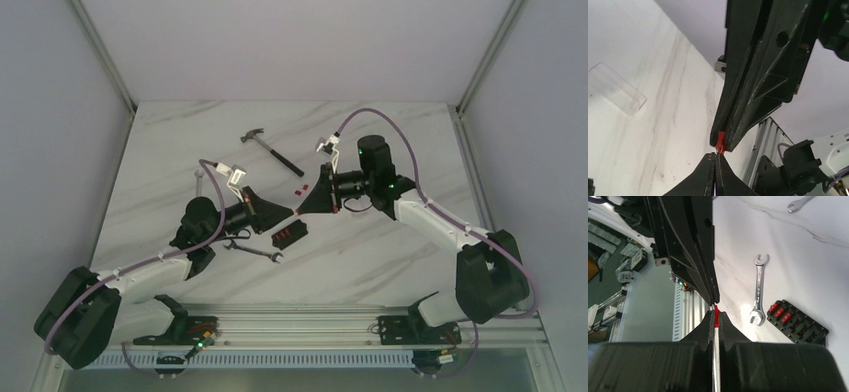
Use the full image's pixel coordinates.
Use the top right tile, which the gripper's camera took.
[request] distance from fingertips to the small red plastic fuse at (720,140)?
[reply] 16 mm
